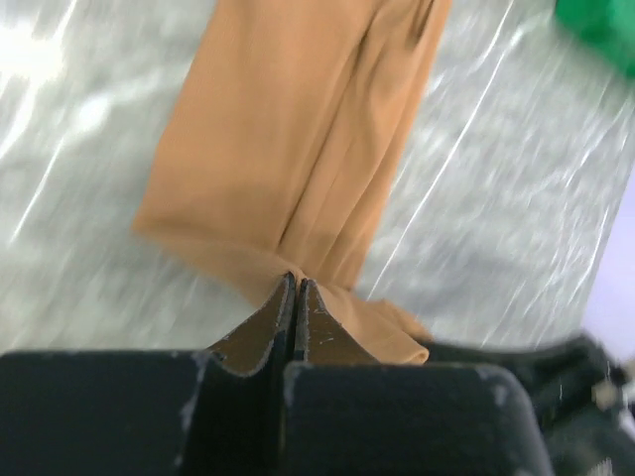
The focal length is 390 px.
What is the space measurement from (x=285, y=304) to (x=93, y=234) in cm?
16.8

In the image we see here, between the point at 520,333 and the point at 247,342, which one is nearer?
the point at 247,342

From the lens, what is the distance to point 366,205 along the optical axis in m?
0.318

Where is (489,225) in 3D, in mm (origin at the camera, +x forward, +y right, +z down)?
(430, 193, -17)

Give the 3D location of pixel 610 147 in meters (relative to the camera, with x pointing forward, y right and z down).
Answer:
(0.538, 0.413, -0.131)

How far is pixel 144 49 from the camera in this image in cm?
21.6

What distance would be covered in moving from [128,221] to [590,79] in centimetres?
53.8

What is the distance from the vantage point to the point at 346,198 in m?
0.305

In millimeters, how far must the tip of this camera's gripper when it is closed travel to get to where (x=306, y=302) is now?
37

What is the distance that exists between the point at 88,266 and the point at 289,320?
0.597 ft

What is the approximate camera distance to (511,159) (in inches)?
16.58

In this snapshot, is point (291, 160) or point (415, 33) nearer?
point (291, 160)

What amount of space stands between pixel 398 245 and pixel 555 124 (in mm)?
263

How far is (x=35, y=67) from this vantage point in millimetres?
194

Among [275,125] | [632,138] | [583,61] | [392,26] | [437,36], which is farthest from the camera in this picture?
[632,138]

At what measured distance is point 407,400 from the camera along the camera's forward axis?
31mm

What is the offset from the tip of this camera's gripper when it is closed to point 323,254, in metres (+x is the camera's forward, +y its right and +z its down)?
(0.158, 0.012, -0.007)

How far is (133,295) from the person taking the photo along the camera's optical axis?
0.246 m

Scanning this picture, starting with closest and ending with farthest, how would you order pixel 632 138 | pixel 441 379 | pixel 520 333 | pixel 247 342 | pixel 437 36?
pixel 441 379 < pixel 247 342 < pixel 437 36 < pixel 520 333 < pixel 632 138

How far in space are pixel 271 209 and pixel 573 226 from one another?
471 mm

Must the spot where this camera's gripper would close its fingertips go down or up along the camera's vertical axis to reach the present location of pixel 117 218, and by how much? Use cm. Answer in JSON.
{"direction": "up", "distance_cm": 3.1}

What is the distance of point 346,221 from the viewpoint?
1.025ft

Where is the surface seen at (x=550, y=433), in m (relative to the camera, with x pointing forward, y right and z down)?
(0.194, 0.118, 0.098)

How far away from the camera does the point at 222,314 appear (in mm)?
283

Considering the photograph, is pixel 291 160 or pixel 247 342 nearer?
pixel 247 342

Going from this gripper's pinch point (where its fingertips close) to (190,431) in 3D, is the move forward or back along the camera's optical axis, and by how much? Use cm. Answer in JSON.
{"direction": "back", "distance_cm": 11.7}

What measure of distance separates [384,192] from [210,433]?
303mm
